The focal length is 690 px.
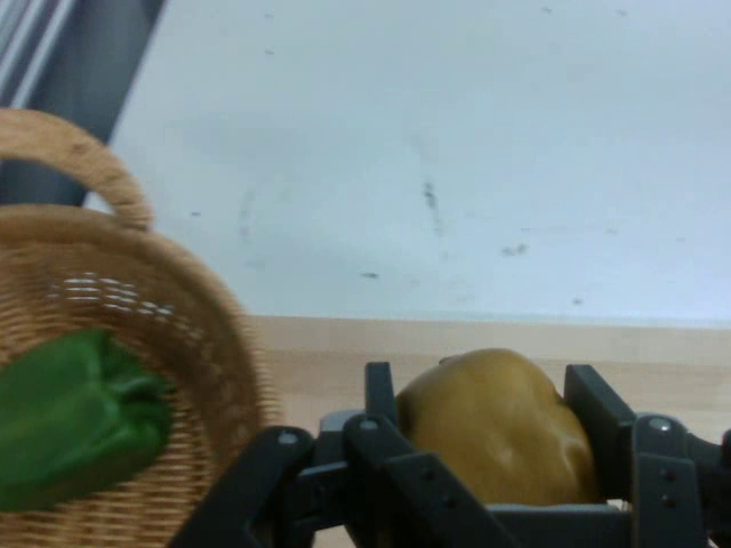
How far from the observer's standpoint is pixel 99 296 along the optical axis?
14.18 inches

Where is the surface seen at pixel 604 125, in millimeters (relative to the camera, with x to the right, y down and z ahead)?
(148, -92, 432)

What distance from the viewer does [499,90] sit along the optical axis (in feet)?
1.470

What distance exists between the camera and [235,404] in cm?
33.1

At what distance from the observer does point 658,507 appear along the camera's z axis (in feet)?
0.331

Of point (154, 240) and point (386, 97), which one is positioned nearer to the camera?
point (154, 240)

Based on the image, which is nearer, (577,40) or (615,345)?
(615,345)

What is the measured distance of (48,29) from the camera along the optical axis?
46.7cm

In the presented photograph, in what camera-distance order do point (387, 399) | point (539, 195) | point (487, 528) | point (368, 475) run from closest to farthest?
point (487, 528) → point (368, 475) → point (387, 399) → point (539, 195)

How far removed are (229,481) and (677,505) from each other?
2.75 inches

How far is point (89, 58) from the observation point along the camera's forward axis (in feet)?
1.575

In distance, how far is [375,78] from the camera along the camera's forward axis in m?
0.460

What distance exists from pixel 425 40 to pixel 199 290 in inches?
10.07

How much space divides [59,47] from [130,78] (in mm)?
52

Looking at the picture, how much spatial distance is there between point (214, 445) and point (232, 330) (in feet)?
0.259

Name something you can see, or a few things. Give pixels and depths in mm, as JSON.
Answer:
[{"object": "green bell pepper", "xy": [69, 416], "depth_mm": 294}, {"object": "yellow bell pepper", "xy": [496, 422], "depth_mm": 152}]

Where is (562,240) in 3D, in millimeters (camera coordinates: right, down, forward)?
(113, -19, 399)

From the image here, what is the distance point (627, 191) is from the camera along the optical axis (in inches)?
16.16
